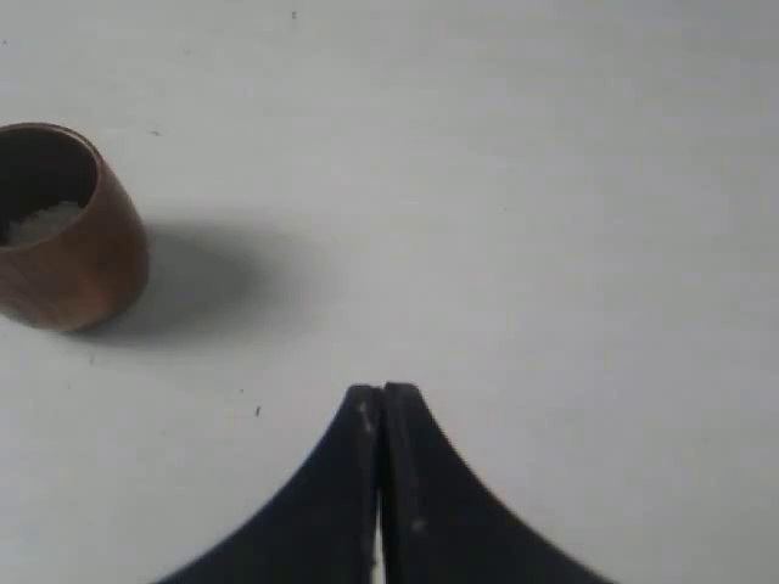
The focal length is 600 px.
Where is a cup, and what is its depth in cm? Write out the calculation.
Location: (85, 269)
Opposite edges: (74, 132), (74, 330)
Apparent size = 330 − 132 = 198 px
Real size ≈ 9.0 cm
Depth = focal length × real size ÷ apparent size = 600 × 9.0 ÷ 198 = 27.3 cm
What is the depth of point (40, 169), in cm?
28.1
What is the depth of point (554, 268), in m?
0.348
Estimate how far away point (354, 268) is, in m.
0.334
